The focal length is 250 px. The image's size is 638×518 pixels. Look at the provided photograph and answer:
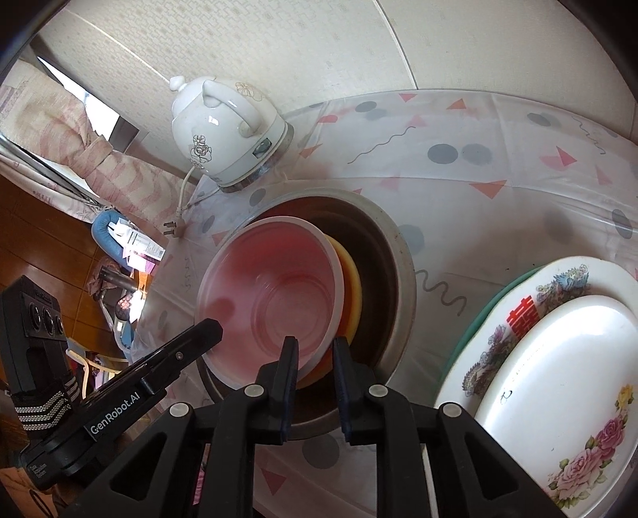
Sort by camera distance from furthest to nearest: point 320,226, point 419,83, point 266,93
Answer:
point 266,93 → point 419,83 → point 320,226

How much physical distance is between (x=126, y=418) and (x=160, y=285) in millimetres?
358

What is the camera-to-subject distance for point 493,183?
15.4 centimetres

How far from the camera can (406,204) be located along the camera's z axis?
0.19 meters

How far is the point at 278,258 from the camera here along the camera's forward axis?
0.18 meters

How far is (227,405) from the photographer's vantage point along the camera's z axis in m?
0.07

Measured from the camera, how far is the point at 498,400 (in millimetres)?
88

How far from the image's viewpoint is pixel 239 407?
0.07 metres

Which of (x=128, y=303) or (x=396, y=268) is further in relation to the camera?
(x=128, y=303)

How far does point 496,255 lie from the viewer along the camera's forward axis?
13.8 cm

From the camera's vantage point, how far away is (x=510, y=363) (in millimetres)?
87

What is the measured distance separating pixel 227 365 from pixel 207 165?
27.4cm

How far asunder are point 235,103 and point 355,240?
199 millimetres

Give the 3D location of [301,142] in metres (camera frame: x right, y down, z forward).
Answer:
(-0.018, -0.189, 0.304)

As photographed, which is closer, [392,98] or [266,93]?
[392,98]

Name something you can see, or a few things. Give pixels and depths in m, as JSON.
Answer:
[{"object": "yellow bowl", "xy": [351, 287], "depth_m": 0.133}, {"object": "steel basin", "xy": [395, 263], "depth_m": 0.125}]

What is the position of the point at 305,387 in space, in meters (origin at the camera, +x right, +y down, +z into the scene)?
(-0.005, 0.060, 0.126)

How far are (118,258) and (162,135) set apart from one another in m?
1.09
